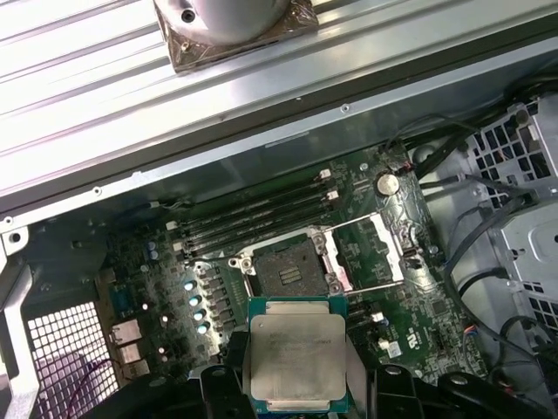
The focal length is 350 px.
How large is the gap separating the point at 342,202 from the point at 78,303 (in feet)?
0.786

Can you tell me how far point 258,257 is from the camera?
0.321 m

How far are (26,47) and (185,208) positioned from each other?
0.255 metres

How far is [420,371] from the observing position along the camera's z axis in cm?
31.2

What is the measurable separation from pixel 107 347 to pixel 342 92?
0.883 ft

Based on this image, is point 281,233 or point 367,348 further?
point 281,233

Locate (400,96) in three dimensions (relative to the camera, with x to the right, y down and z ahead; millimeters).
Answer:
(66, -62, 183)

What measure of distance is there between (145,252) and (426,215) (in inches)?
10.58

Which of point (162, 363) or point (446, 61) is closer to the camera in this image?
point (446, 61)

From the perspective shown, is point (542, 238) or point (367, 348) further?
point (542, 238)

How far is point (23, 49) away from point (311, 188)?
0.344 metres

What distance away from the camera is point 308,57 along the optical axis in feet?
1.194

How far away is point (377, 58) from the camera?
14.17 inches

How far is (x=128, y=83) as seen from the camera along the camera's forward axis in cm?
36.5

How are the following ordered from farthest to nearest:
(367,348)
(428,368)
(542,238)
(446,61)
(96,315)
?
(428,368) > (96,315) > (542,238) > (446,61) > (367,348)

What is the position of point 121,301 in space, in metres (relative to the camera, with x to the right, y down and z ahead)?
(-0.143, 0.081, 0.317)

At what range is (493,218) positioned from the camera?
25.5 cm

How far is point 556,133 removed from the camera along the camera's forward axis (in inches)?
9.76

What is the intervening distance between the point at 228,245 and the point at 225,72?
0.604ft

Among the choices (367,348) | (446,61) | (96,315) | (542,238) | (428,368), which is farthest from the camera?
(428,368)

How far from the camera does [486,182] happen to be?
322 mm

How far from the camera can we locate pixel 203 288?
32.3 centimetres

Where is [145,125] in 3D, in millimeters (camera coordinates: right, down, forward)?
(-138, -92, 362)
